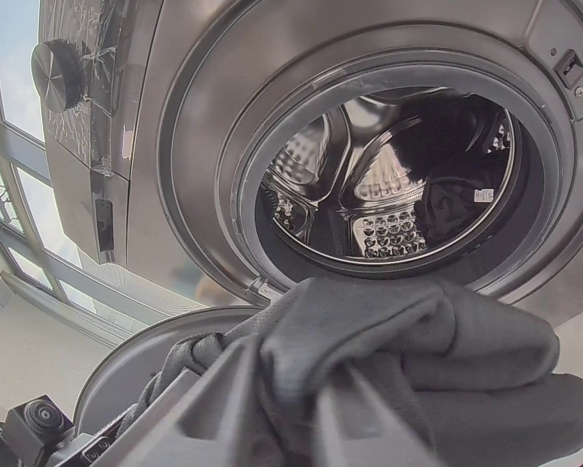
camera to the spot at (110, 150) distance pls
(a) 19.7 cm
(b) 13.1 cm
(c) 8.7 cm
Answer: a
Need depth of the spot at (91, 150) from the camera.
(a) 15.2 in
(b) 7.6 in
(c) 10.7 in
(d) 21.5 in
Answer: b
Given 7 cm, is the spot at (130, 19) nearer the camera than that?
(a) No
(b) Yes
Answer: a
